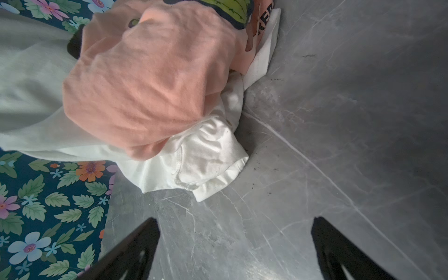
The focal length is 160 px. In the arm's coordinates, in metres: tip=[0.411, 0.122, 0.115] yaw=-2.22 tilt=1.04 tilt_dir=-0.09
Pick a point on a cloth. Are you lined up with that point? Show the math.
Cloth: pixel (201, 159)
Going straight down, the gripper lands at: (295, 212)
Gap right in the image ≈ -0.088 m
Gap up in the image ≈ 0.055 m
Image right, in the arm's axes = (cos(yaw), sin(yaw)) = (cos(-2.22), sin(-2.22)) = (-0.605, -0.797)
Image up, in the arm's axes = (-sin(yaw), cos(yaw)) = (0.797, -0.605)
Move = gap right × image right + gap up × image up = -0.088 × (-0.605, -0.797) + 0.055 × (0.797, -0.605) = (0.097, 0.037) m
Goal = tip + move = (0.411, 0.122) + (0.097, 0.037) = (0.508, 0.159) m
Length of the move = √(0.097² + 0.037²) = 0.104 m
Lined up (within 0.02 m)? 0.104 ≥ 0.02, so no
